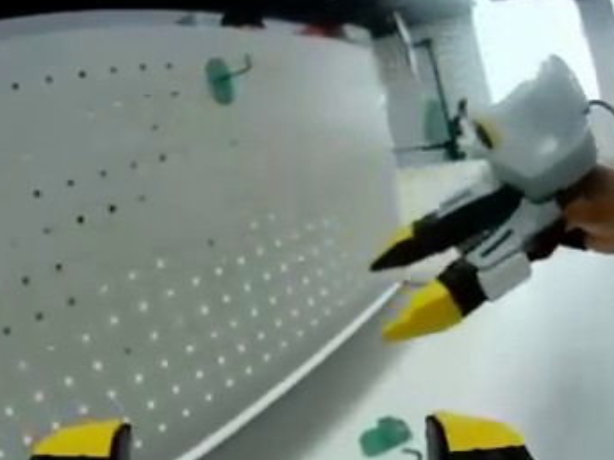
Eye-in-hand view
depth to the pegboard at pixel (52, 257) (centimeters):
21.1
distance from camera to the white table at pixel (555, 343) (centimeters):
33.6
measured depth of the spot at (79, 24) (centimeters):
218.7
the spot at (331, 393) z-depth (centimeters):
36.3
